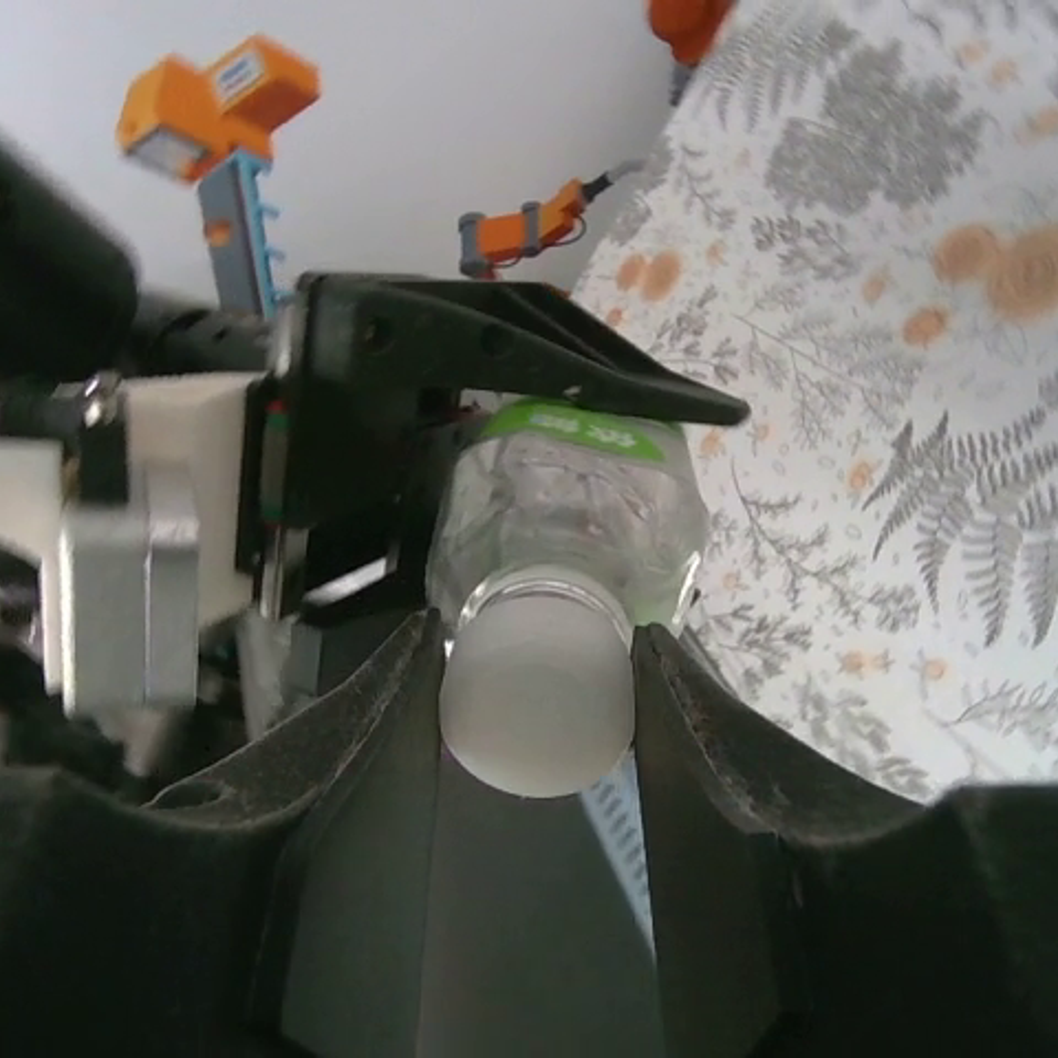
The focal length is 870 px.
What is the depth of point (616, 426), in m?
0.21
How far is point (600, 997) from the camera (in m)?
0.50
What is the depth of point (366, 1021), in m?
0.08
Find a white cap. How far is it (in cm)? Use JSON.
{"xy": [538, 682], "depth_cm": 13.7}
